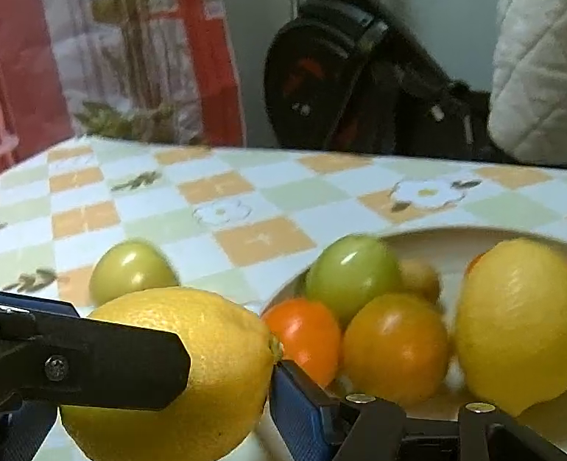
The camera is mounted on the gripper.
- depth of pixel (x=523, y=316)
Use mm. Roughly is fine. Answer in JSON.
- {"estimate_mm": 178}
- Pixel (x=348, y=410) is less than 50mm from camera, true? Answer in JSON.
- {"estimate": false}
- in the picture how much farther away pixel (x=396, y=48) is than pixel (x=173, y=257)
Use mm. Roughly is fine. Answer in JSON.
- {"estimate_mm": 775}
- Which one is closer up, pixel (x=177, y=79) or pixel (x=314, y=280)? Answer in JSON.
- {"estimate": "pixel (x=314, y=280)"}
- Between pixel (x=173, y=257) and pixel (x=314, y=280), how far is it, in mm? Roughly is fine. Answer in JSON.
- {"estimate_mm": 137}
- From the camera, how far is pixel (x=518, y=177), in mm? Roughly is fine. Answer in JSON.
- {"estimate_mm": 414}
